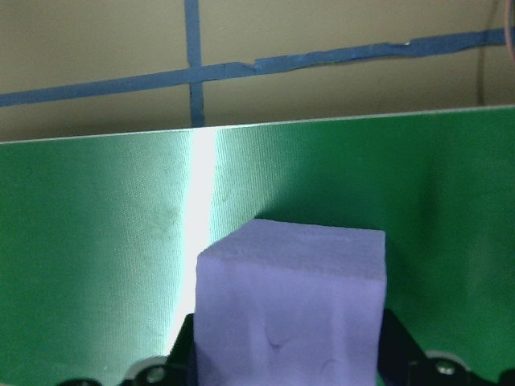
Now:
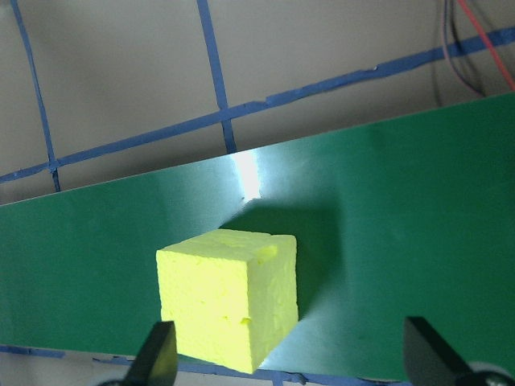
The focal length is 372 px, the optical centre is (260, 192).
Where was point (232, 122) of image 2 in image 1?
[204, 86]
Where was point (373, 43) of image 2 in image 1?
[410, 11]
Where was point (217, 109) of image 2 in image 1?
[186, 66]
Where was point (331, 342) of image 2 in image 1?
out of view
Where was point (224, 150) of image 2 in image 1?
[187, 122]
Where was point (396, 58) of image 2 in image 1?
[436, 35]
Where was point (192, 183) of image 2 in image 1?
[143, 161]
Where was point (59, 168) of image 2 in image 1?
out of view
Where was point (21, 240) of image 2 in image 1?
out of view
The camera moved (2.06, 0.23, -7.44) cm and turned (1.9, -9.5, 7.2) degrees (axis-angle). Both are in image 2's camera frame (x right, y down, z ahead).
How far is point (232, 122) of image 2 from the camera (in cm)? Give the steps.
Match in image 1: (204, 86)
Lens distortion: small
With the camera's turn undone = (204, 86) rotated by (-1.9, 9.5, -7.2) degrees = (254, 104)
Disparity in x = 254 - 232 = 22 px
Pixels from centre = 254 - 260 = -6 px
Depth = (focal length * move right - pixels from centre * move ahead) / disparity = (372 * 2.06 - (-6) * (-7.44)) / 22 = (766.32 - 44.64) / 22 = 721.68 / 22 = 32.8 cm
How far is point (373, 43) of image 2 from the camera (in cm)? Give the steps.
Match in image 1: (410, 11)
Lens distortion: small
With the camera's turn undone = (410, 11) rotated by (-1.9, 9.5, -7.2) degrees = (458, -10)
Disparity in x = 458 - 373 = 85 px
Pixels from centre = 458 - 260 = 198 px
Depth = (focal length * move right - pixels from centre * move ahead) / disparity = (372 * 2.06 - 198 * (-7.44)) / 85 = (766.32 - (-1473.12)) / 85 = 2239.44 / 85 = 26.3 cm
